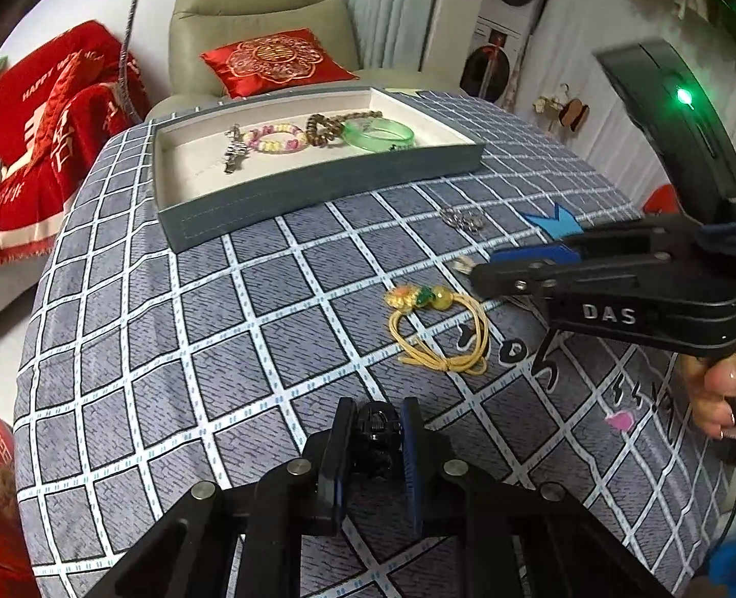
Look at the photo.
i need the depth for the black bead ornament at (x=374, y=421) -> 10.2 centimeters
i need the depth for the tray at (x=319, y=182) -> 20.9 centimeters
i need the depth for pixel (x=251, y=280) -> 17.2 centimeters
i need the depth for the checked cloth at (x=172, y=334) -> 14.5 centimeters
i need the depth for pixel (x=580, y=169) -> 40.6 centimeters
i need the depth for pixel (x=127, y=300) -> 15.6 centimeters
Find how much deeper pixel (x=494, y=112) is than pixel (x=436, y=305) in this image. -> 35.2 centimeters
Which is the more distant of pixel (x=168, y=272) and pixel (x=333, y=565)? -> pixel (x=168, y=272)
